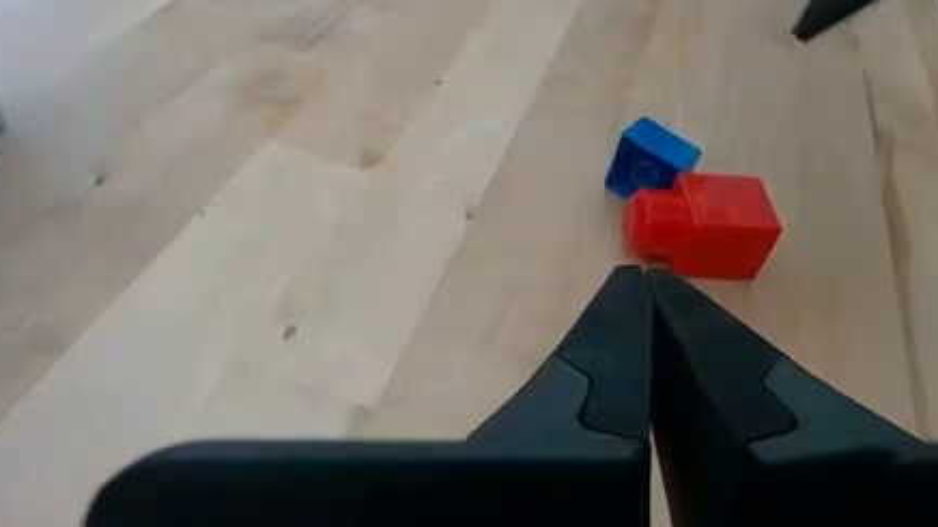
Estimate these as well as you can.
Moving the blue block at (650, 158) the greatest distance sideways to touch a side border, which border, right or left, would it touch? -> Left
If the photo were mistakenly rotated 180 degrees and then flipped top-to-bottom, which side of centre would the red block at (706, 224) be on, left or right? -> Left
